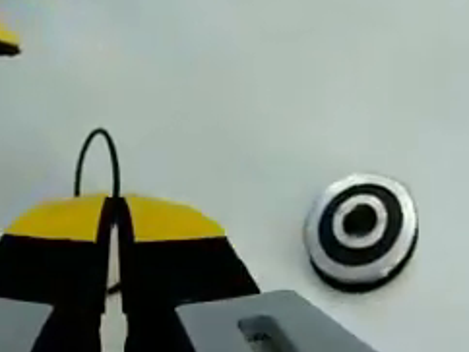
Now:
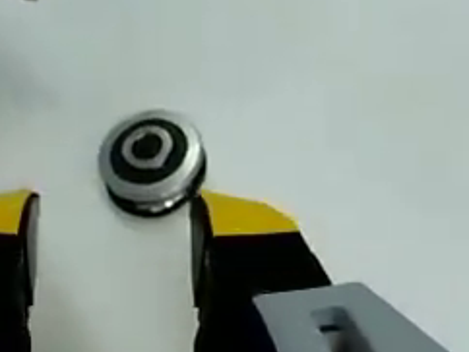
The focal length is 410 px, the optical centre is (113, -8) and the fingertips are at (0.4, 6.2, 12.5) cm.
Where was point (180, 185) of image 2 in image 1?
[401, 250]
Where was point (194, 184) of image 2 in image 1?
[409, 242]
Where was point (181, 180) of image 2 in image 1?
[402, 249]
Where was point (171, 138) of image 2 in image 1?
[384, 205]
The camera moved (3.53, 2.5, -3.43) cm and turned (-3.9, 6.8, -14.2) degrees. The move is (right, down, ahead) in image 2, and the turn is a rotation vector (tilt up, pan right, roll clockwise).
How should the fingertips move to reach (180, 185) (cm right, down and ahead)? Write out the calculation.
In image 1: (401, 250)
Lens distortion: too large to triangulate
Depth by eye ≈ 13.9 cm
Right of the camera ≈ 2.5 cm
Down from the camera ≈ 7.2 cm
From the fingertips = (right, down, depth) − fingertips = (2.5, 7.2, 13.9) − (0.4, 6.2, 12.5) = (2.1, 1.0, 1.4) cm
If I closed now, would that point be between the fingertips? maybe
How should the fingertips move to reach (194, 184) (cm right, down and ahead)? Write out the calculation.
In image 1: (409, 242)
Lens distortion: too large to triangulate
Depth by eye ≈ 14.4 cm
Right of the camera ≈ 3.1 cm
Down from the camera ≈ 7.4 cm
From the fingertips = (right, down, depth) − fingertips = (3.1, 7.4, 14.4) − (0.4, 6.2, 12.5) = (2.7, 1.2, 1.9) cm
If I closed now, would that point be between the fingertips? no
